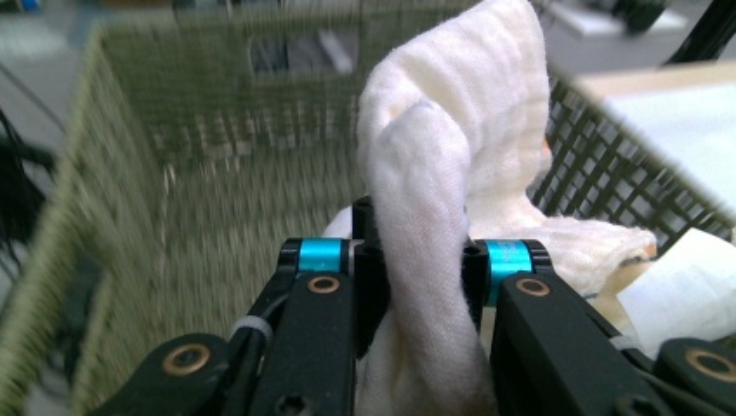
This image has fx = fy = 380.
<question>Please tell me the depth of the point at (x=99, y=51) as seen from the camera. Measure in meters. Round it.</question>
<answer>approximately 0.21 m</answer>
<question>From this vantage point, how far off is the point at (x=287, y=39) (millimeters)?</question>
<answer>approximately 270 mm</answer>
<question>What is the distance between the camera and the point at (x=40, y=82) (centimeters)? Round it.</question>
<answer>approximately 154 cm</answer>
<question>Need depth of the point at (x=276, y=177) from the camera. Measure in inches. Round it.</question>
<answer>approximately 12 in</answer>
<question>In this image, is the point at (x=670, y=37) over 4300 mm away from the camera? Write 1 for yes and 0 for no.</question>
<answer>0</answer>
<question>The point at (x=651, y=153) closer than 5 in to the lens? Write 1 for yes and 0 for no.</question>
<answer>0</answer>
